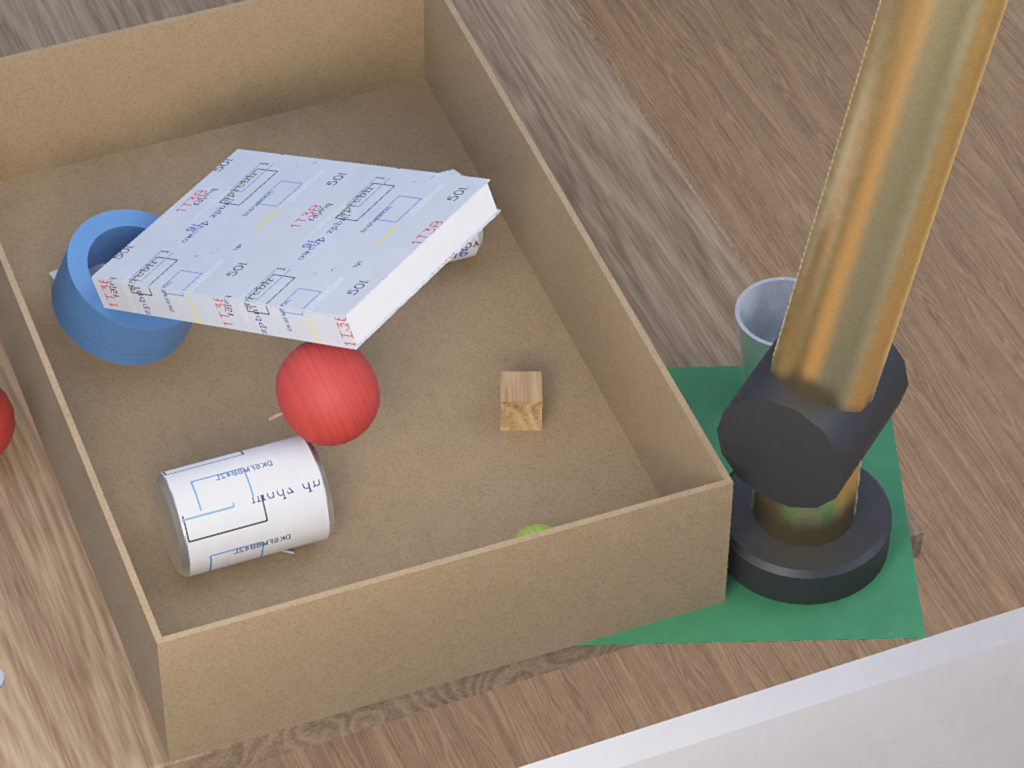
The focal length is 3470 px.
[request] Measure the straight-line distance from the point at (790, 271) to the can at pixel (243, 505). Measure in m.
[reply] 1.71
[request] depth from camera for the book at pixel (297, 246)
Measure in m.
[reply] 2.42
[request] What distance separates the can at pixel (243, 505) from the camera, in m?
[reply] 2.36
